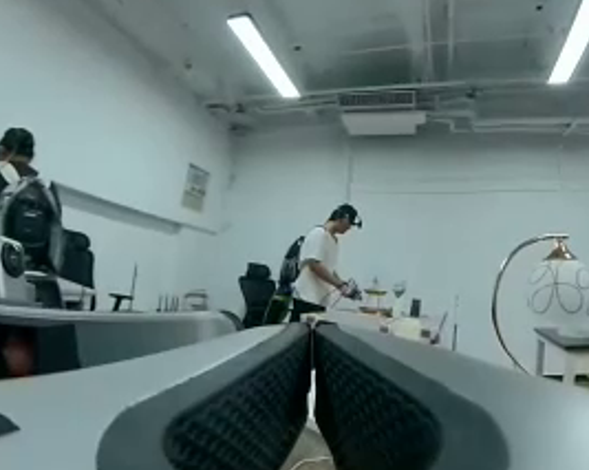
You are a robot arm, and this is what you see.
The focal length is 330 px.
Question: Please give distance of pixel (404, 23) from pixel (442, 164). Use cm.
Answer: approximately 175.8 cm

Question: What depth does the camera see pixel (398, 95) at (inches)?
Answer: approximately 127.0 in

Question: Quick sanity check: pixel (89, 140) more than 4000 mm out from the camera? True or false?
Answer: false

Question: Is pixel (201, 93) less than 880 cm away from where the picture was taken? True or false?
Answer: true

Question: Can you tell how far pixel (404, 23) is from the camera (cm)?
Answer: approximately 261.3 cm

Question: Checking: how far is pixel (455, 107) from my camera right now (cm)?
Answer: approximately 324.4 cm

